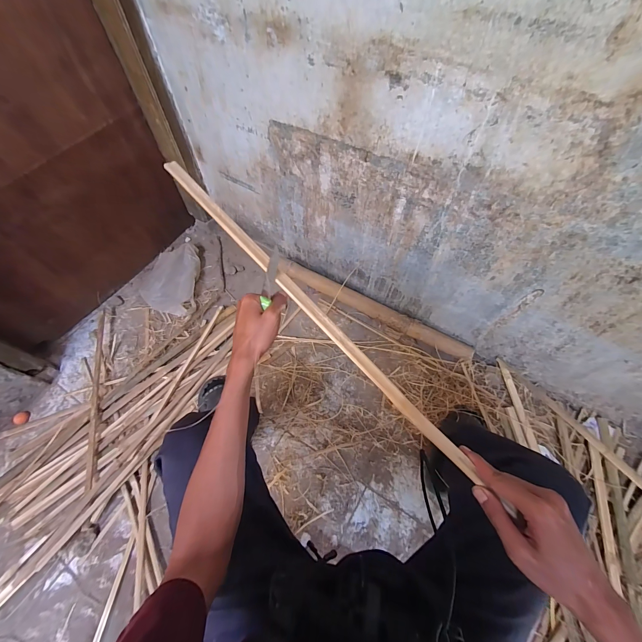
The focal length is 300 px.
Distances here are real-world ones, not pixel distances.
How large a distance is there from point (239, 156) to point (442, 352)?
101.6cm

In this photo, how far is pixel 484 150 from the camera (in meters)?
0.620

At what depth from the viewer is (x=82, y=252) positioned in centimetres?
110.5

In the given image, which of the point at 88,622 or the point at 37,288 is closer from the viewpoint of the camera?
the point at 88,622

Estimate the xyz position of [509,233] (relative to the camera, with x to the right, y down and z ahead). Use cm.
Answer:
(45.5, -21.0, 71.9)

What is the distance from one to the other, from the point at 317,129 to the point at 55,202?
33.59 inches

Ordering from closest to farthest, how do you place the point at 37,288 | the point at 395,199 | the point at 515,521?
1. the point at 515,521
2. the point at 395,199
3. the point at 37,288

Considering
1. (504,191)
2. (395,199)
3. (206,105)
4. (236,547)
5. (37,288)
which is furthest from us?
(37,288)

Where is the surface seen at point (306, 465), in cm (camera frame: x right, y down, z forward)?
(-4.7, 46.2, 95.3)

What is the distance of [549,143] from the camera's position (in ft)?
1.815

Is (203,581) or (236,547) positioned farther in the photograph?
(236,547)

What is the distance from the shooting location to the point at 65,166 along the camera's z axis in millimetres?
920

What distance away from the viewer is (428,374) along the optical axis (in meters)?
1.084

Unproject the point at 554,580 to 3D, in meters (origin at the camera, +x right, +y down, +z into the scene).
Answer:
(0.231, 0.256, 0.295)

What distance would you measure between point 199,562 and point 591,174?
88.1cm

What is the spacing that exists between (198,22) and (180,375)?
101.4 centimetres

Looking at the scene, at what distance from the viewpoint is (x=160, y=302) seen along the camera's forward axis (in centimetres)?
120.4

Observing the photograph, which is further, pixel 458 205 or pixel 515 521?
pixel 458 205

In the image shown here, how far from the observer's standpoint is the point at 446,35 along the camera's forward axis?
51.7cm

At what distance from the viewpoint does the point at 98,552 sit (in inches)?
34.13

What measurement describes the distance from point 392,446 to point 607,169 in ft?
2.822

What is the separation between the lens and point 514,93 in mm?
527

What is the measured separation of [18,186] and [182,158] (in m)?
0.497
